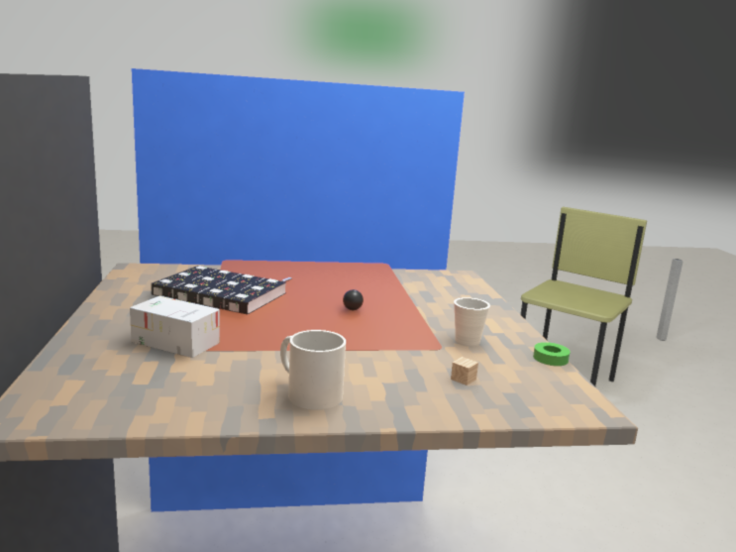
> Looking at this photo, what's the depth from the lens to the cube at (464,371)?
In camera coordinates, the cube at (464,371) has a depth of 39.1 in.
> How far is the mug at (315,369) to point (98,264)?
Taking depth into account, the mug at (315,369) and point (98,264) are 33.8 in apart.
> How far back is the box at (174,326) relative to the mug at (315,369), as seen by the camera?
The box at (174,326) is farther from the camera than the mug at (315,369) by 6.1 in.
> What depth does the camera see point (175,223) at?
Looking through the camera, point (175,223) is about 71.1 in away.
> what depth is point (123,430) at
Point (123,430) lies at roughly 31.9 in from the camera.
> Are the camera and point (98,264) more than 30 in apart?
yes
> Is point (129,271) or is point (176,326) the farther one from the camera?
For point (129,271) versus point (176,326), the deeper object is point (129,271).
